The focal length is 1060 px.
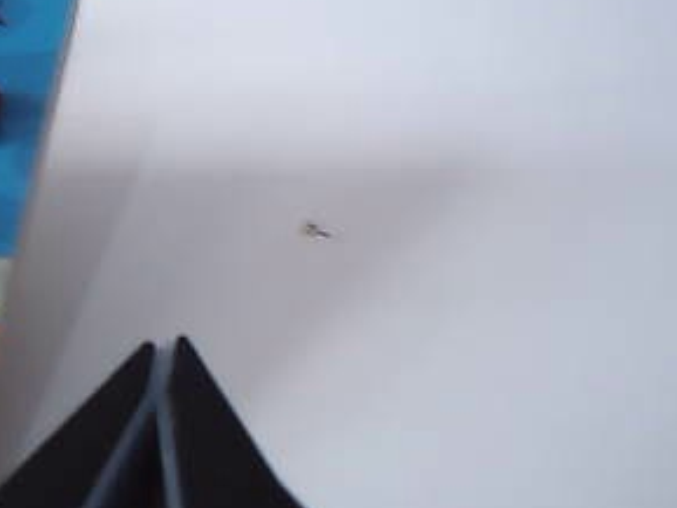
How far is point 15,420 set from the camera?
0.805ft

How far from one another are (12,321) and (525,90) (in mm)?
176

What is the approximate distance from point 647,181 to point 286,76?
4.83 inches

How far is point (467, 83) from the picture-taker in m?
0.350

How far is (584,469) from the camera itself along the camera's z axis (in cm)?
23.2

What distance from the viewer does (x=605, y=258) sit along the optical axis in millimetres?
282

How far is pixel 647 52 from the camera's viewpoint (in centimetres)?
35.8

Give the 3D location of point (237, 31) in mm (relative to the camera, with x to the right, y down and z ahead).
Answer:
(-37, -82, 388)

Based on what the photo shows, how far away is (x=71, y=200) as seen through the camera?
311mm

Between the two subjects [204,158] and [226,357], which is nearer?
[226,357]

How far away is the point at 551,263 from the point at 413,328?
0.043 metres

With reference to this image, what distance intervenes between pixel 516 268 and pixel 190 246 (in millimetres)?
87

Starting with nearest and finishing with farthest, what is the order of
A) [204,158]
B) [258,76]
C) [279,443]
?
[279,443] < [204,158] < [258,76]

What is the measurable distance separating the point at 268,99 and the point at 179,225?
7.0cm

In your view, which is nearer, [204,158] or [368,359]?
[368,359]

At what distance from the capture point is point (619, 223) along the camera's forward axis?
0.292 meters

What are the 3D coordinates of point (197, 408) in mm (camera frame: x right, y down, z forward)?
(-13, 14, 100)

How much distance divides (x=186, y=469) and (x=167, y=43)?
0.316 metres

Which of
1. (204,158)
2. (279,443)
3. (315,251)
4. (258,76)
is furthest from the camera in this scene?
(258,76)

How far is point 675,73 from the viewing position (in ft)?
1.137

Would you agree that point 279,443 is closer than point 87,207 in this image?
Yes

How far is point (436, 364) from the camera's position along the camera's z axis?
0.256 metres

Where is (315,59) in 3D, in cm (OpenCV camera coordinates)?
(-0.8, -6.7, 36.7)
